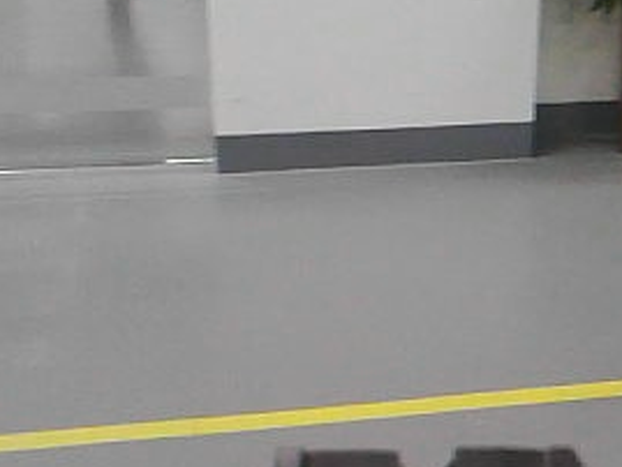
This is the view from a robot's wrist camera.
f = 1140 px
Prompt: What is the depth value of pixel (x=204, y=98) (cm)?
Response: approx. 335.4 cm

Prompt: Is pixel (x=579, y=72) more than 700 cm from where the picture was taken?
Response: no

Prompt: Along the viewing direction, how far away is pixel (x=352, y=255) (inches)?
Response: approx. 106.7 in

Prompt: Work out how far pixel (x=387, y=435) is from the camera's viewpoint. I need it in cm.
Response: approx. 193.6 cm

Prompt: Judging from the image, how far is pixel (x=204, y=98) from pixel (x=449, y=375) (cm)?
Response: approx. 149.8 cm

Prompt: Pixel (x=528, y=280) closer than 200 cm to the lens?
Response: no

